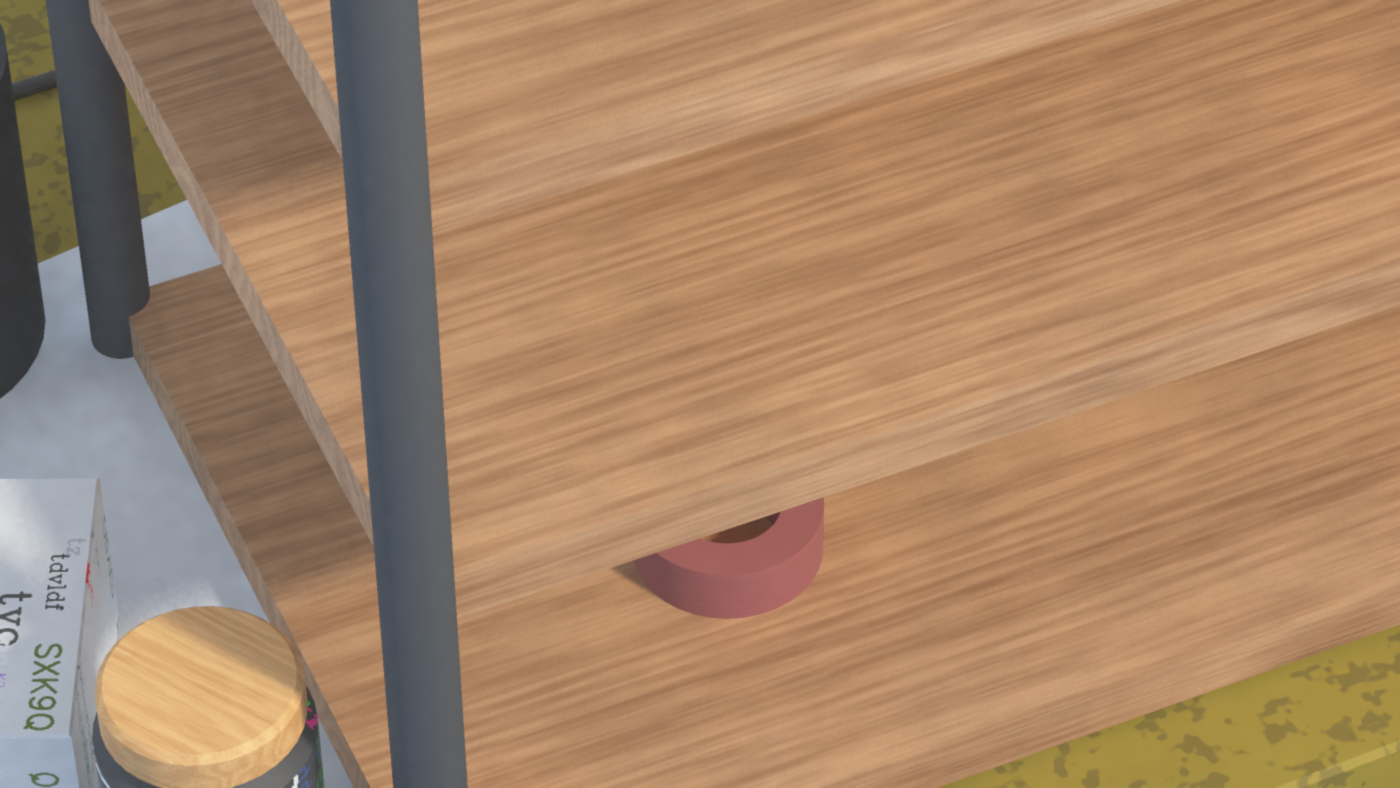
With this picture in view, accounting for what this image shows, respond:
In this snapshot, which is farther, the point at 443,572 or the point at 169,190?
the point at 169,190

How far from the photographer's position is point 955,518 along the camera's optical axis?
4.886ft

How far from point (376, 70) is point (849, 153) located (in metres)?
0.277

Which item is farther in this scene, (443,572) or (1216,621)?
(1216,621)

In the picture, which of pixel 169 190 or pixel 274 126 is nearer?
pixel 274 126

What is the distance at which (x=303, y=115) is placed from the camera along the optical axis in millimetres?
1408

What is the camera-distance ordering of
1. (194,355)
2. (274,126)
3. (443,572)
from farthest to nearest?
(194,355) → (274,126) → (443,572)

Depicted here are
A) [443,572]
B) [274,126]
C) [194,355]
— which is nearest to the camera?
[443,572]

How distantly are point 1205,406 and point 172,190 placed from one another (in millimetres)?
344

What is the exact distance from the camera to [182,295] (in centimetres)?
155.6

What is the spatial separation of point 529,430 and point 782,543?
0.154 meters

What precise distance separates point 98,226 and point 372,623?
0.157 metres

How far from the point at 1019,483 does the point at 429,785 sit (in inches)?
9.87

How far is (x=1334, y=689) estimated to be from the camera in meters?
1.469

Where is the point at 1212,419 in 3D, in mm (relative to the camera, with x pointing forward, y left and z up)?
(1517, -154, -8)

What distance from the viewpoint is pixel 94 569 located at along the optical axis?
1.430 metres

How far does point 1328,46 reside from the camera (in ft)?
4.674

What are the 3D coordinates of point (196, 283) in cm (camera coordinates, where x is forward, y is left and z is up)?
(156.0, 15.6, 3.4)

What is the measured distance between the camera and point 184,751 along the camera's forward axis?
132.1cm

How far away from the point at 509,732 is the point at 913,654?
0.392 ft

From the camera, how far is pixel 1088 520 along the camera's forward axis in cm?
148.8

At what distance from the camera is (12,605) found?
1.410 m

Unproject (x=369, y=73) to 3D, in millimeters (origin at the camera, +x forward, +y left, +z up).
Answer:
(1144, 75, 73)
